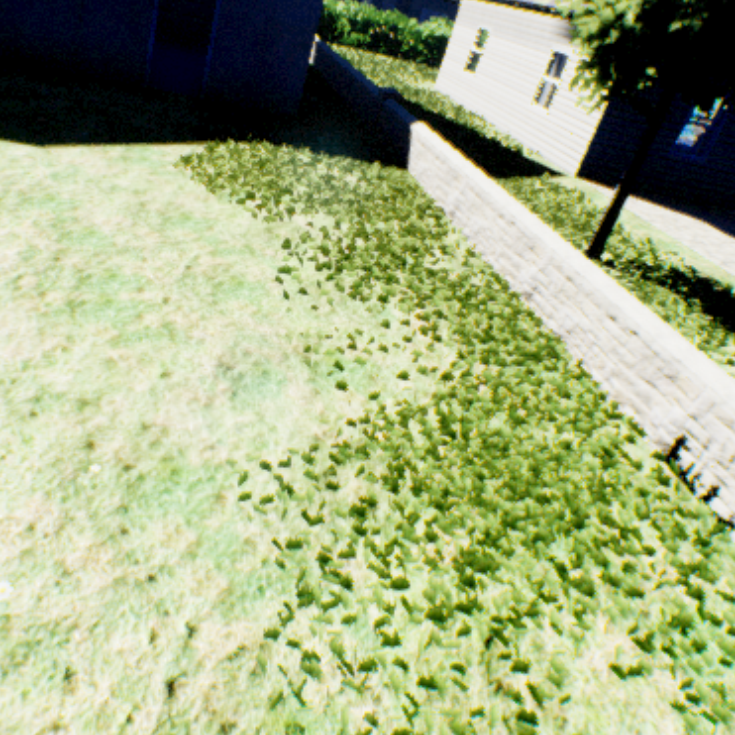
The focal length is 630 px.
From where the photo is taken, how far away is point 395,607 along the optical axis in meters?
3.63

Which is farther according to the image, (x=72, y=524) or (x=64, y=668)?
(x=72, y=524)

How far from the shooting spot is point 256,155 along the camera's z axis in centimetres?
954

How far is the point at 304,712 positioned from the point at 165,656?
2.15 ft

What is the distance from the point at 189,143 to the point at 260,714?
844cm

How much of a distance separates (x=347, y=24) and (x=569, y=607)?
31214 millimetres

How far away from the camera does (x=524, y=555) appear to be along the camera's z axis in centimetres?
426

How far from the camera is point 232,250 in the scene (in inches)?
260

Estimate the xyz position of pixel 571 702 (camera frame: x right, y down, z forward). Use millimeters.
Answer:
(959, 1587, 3567)

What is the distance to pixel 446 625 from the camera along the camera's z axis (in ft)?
12.1

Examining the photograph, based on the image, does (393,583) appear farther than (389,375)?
No

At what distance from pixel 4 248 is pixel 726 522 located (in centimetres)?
618

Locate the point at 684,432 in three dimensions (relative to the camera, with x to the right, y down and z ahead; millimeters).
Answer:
(2451, 446, 5516)

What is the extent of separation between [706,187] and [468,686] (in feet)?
53.0

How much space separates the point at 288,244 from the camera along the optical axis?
23.0 ft

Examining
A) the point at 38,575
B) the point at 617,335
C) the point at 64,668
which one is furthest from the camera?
the point at 617,335

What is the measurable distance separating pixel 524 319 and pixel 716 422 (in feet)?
7.70

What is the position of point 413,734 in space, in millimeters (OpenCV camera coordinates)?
(164, 1540, 3075)

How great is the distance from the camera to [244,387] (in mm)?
4755

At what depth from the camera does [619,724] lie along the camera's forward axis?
356 centimetres

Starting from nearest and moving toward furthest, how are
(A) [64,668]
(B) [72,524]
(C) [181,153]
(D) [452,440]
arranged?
(A) [64,668]
(B) [72,524]
(D) [452,440]
(C) [181,153]

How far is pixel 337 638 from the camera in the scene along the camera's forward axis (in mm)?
3362

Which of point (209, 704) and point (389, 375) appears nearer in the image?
point (209, 704)
